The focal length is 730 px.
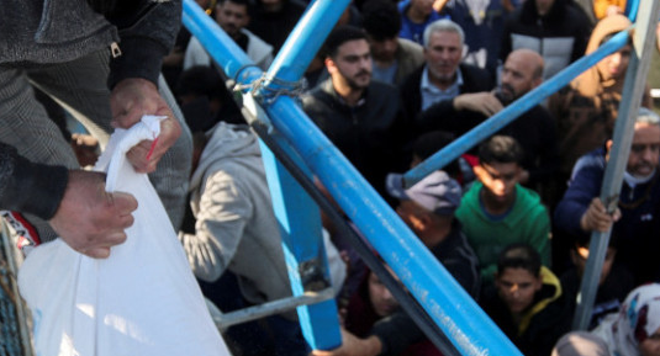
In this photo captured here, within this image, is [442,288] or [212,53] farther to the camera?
[212,53]

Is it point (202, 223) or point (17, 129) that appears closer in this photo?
point (17, 129)

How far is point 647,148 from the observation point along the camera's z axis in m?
3.25

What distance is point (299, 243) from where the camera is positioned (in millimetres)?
1859

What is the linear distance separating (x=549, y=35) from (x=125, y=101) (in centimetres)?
350

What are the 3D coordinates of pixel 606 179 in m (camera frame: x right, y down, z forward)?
(0.96, 0.01, 2.44)

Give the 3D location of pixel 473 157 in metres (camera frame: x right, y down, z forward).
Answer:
(0.74, -0.11, 3.71)

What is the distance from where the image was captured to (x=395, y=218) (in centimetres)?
119

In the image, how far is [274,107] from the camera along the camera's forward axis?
150cm

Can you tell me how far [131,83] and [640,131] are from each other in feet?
7.95

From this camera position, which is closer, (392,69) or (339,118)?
(339,118)

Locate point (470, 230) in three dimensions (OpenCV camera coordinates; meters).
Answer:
(0.64, 0.24, 3.28)

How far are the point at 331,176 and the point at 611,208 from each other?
57.7 inches

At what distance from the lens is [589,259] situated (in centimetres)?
261

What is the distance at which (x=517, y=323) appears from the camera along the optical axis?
3.06 metres

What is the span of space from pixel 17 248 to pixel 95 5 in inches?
38.6

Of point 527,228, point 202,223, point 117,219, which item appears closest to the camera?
point 117,219

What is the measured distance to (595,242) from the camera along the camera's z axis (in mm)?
2533

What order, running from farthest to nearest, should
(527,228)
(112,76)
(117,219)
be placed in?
(527,228) > (112,76) > (117,219)

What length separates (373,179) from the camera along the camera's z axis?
385 cm

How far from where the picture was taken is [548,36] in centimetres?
448

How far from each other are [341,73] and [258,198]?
3.24 ft

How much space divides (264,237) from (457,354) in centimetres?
190
